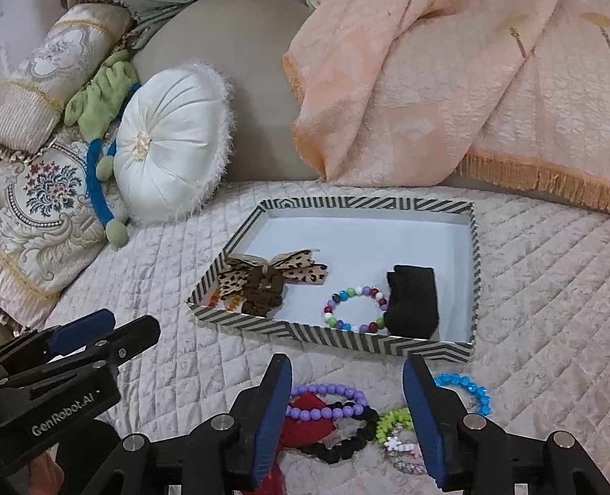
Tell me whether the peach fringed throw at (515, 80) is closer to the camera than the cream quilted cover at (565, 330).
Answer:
no
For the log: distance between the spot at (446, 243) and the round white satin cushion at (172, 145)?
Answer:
Straight line: 53.9 cm.
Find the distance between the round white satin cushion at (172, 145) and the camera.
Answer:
57.2 cm or so.
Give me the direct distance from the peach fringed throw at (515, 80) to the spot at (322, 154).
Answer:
Around 36.4 cm.
